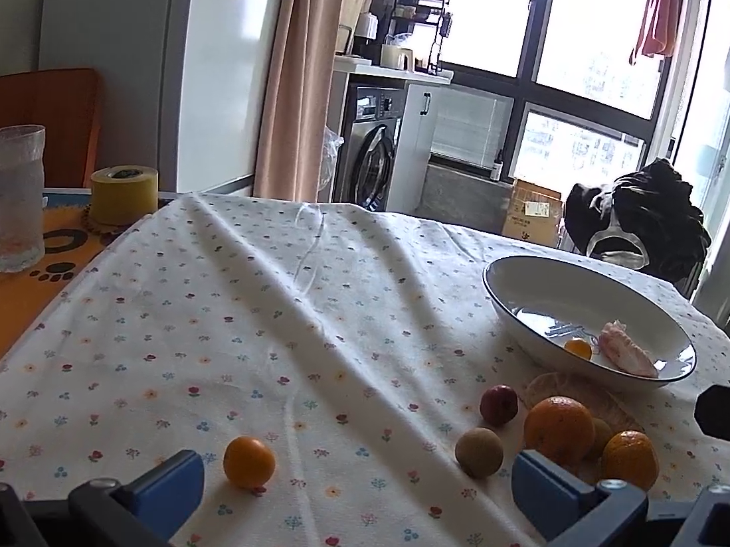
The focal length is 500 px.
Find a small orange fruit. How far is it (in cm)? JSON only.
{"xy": [629, 457], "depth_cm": 25.1}
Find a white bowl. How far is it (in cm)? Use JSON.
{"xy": [548, 301], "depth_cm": 45.9}
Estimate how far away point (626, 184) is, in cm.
123.0
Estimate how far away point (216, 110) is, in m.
1.027
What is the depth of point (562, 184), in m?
2.720
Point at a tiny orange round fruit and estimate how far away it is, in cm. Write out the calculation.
Position in the image: (249, 463)
Edges: (224, 456), (274, 470)
Size in the image = sqrt((274 - 224)^2 + (470 - 456)^2) = 52 px
Actual size ≈ 2.5 cm
Distance = focal length * actual size / size in the image = 500 * 2.5 / 52 = 24.0 cm
